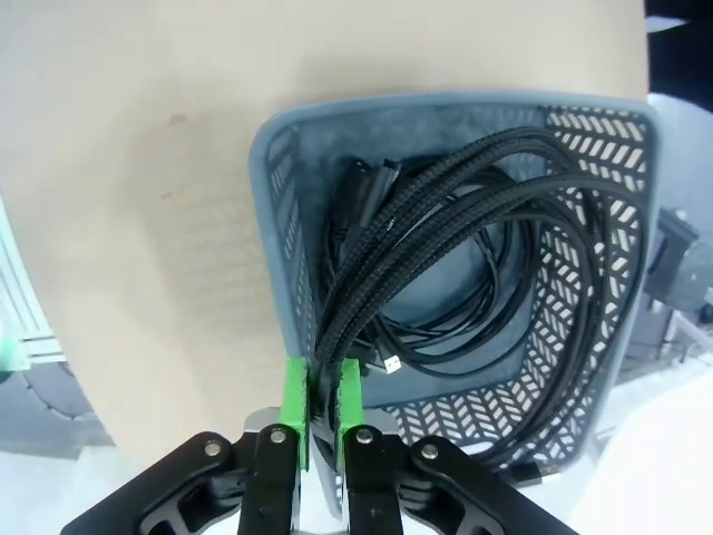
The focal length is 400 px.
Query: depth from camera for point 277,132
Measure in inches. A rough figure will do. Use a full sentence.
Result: Point 277,132 is at a depth of 6in.
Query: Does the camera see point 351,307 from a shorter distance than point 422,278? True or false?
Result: True
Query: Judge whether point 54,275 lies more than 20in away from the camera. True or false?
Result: False
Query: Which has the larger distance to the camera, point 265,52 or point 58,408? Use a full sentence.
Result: As for point 265,52 and point 58,408, the farther away is point 58,408.
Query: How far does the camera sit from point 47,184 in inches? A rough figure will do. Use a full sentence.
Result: The range from the camera to point 47,184 is 10in.
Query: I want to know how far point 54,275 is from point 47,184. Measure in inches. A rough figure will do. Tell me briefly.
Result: Straight-line distance, point 54,275 to point 47,184: 3in.
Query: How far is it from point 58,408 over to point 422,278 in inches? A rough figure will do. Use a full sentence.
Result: The direct distance between point 58,408 and point 422,278 works out to 76in.
